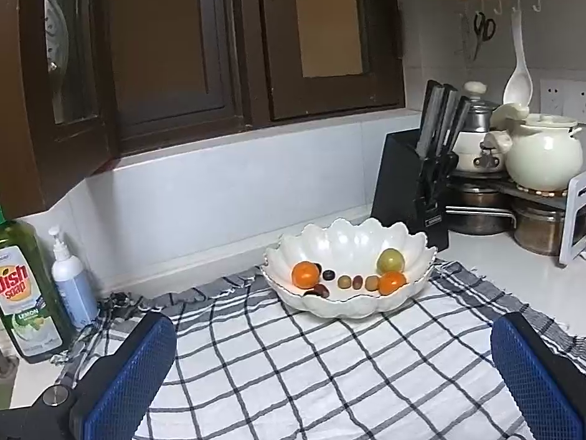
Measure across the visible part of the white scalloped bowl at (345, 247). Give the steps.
Actual size: about 27.4 cm
Edges: (261, 268), (431, 268)
Apparent size = 431 - 261 = 170 px
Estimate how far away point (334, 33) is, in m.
0.805
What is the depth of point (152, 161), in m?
0.597
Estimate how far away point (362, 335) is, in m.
0.515
